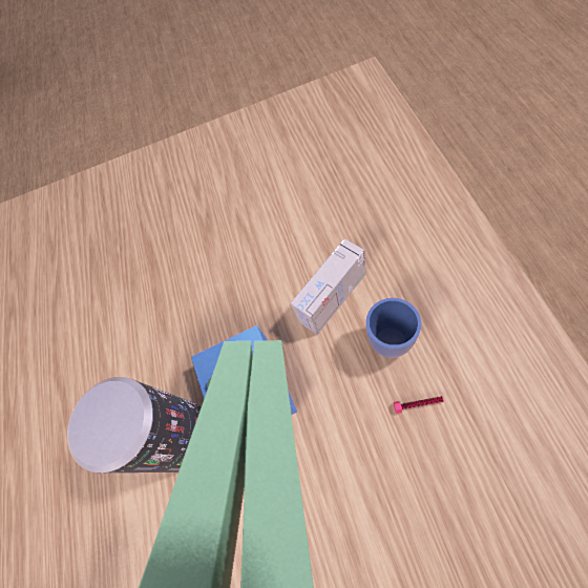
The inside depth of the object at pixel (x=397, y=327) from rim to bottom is 5.3 centimetres.
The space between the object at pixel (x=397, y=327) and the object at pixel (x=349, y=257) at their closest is 4.0 centimetres.
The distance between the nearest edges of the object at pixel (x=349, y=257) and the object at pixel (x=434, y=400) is 9.8 centimetres.
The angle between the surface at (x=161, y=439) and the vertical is 0 deg.
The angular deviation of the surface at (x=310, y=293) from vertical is 90 deg.
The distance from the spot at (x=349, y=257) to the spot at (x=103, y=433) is 24.9 centimetres.
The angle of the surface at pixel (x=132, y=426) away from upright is 90 deg.
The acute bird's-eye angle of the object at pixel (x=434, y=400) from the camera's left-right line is 9 deg.
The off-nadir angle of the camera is 26 deg.
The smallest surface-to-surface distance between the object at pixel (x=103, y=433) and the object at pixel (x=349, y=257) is 13.0 centimetres.
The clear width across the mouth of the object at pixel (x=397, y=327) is 4.0 centimetres.
